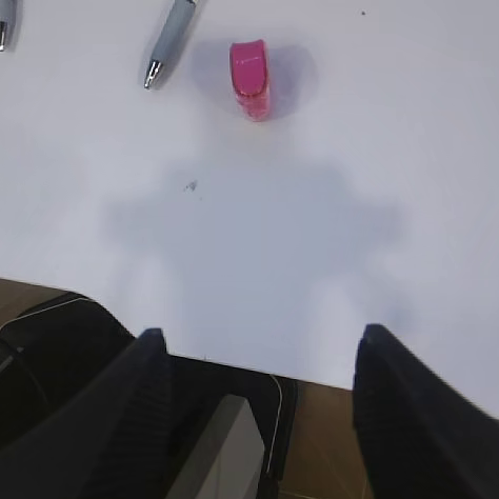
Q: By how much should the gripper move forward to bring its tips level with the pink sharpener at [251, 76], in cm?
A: It's 17.3 cm.
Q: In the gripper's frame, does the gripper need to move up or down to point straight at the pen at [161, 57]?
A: The gripper should go up.
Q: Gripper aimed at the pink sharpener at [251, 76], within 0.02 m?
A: no
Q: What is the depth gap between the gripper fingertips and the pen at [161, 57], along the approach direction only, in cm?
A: Approx. 21.3 cm.
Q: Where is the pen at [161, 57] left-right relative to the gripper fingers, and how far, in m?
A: Best guess: 0.051 m to the left.
